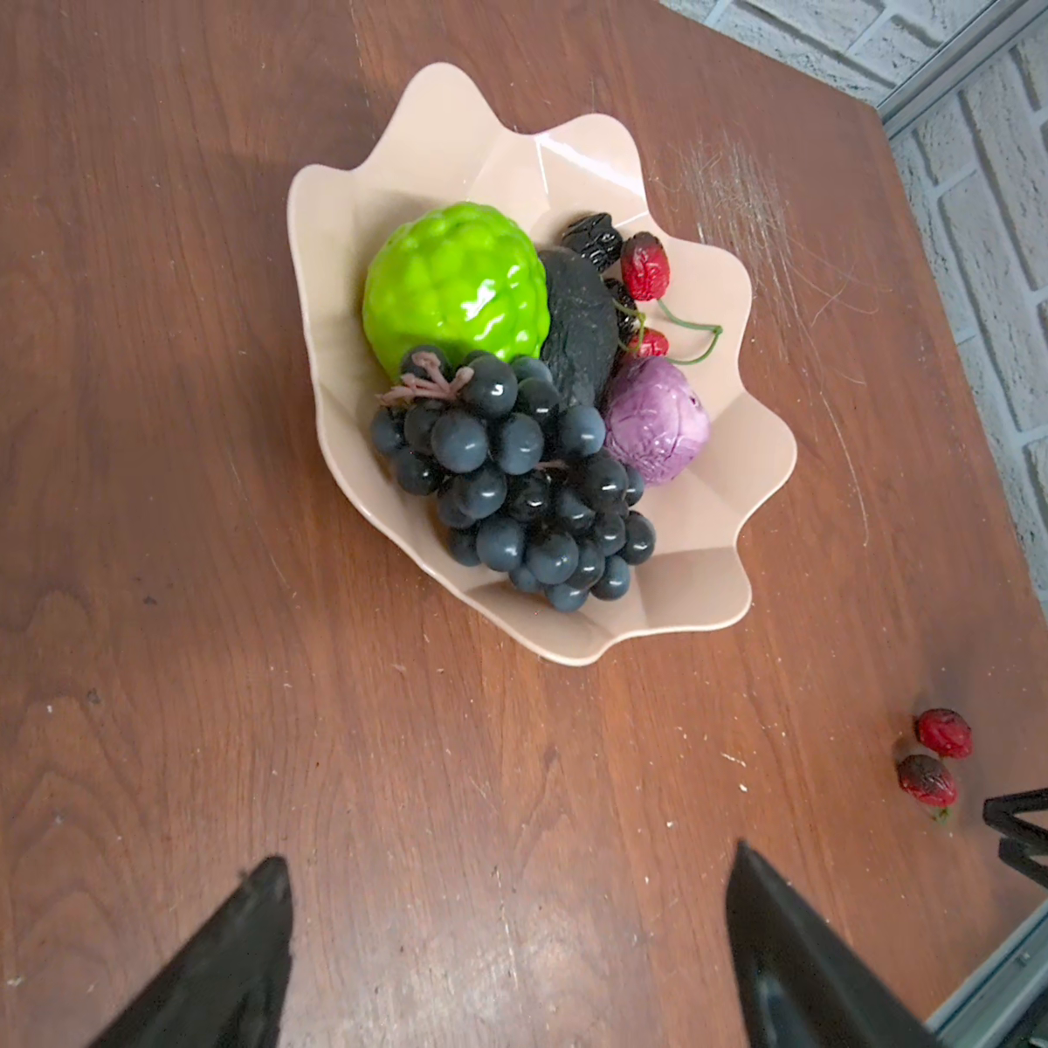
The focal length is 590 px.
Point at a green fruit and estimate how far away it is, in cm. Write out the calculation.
Pixel: (454, 281)
Endpoints: (364, 300), (544, 273)
Size in the image = √((544 - 364)² + (300 - 273)²) = 182 px
True size ≈ 7.0 cm
Depth = focal length × true size / size in the image = 590 × 7.0 / 182 = 22.7 cm
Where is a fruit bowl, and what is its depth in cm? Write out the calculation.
Pixel: (443, 158)
Endpoints: (359, 165), (744, 613)
Size in the image = √((744 - 359)² + (613 - 165)²) = 591 px
True size ≈ 23.8 cm
Depth = focal length × true size / size in the image = 590 × 23.8 / 591 = 23.8 cm
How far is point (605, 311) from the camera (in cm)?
27.6
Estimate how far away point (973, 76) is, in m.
0.620
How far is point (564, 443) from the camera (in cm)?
21.3
